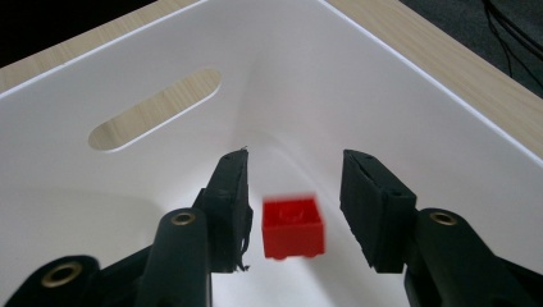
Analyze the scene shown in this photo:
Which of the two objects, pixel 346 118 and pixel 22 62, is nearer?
pixel 346 118

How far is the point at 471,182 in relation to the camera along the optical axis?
0.388 ft

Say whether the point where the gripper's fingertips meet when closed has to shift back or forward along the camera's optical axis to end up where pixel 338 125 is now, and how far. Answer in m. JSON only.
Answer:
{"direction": "forward", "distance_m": 0.065}

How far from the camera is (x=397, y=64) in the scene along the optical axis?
11.6cm

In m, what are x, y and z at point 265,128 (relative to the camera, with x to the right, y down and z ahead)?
(-0.005, -0.021, 0.241)

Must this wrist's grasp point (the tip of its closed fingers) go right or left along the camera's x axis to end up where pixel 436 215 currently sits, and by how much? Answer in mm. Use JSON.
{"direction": "right", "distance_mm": 32}

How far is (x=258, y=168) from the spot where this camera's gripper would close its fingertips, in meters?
0.14

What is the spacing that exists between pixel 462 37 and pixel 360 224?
4.718 ft

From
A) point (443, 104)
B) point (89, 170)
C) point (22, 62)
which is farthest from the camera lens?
point (22, 62)

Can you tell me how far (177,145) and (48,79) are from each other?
8.9 centimetres

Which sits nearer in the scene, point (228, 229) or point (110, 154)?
point (228, 229)

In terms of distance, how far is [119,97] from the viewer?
14.0cm

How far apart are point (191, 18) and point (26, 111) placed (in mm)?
83

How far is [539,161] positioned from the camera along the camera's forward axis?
0.305 ft

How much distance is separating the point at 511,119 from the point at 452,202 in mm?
216

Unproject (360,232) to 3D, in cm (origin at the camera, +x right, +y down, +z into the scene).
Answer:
(2.7, 2.4, 8.4)

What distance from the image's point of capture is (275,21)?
0.15 m

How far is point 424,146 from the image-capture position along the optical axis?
129mm

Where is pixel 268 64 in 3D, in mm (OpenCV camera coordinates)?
(-2, -56, 177)

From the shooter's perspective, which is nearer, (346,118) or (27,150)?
(27,150)

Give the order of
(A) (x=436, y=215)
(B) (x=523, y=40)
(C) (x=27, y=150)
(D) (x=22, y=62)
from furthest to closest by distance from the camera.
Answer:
(B) (x=523, y=40), (D) (x=22, y=62), (C) (x=27, y=150), (A) (x=436, y=215)

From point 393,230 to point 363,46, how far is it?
87 millimetres

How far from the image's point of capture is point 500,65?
1.10 meters

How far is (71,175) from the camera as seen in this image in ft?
0.51

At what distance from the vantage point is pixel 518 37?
114.8cm

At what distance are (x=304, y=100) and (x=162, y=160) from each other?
0.11 metres

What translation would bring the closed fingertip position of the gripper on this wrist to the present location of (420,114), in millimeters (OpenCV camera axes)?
(56, -23, 8)
